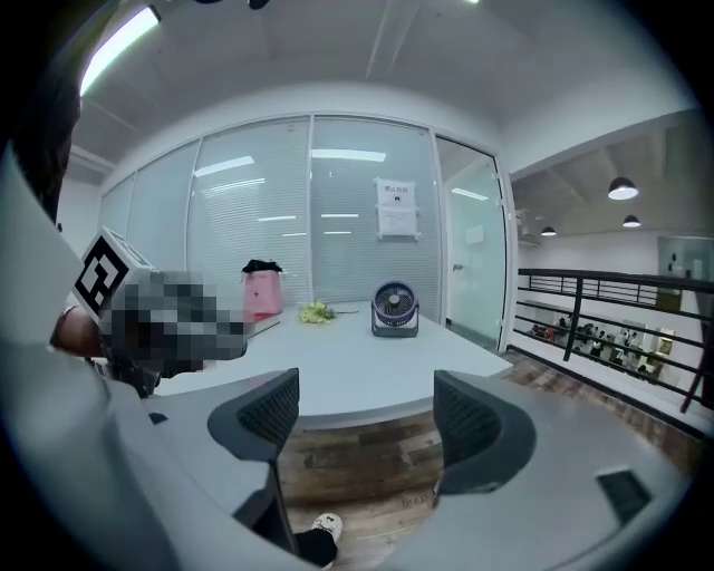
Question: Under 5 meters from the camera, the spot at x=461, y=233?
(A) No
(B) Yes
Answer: B

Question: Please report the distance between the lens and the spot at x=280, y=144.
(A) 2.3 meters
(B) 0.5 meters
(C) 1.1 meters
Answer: C

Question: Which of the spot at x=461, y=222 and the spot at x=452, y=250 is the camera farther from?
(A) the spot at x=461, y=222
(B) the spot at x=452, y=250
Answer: B

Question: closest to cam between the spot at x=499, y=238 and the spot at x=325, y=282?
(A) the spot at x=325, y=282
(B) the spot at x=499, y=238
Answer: A

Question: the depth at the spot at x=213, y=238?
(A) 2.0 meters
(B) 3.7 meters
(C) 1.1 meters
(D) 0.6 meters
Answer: C

